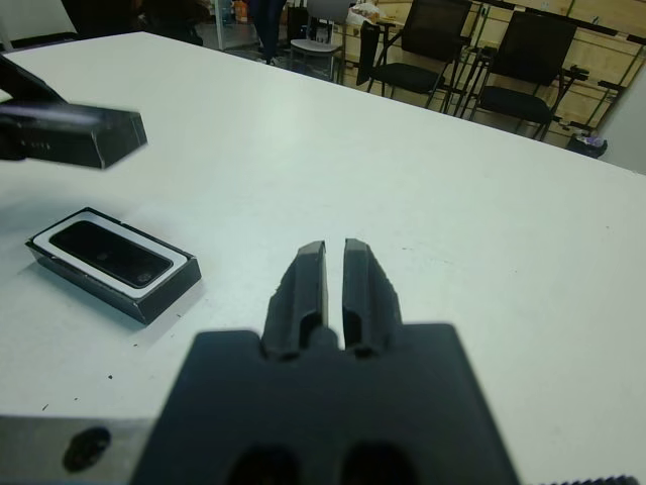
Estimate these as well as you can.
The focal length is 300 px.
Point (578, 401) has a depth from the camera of 19.2 centimeters.
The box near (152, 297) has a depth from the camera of 18.6 centimeters.
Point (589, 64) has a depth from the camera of 194.0 centimeters.
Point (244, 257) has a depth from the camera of 24.6 centimeters.
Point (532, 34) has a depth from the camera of 188.9 centimeters.
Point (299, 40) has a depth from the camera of 243.0 centimeters.
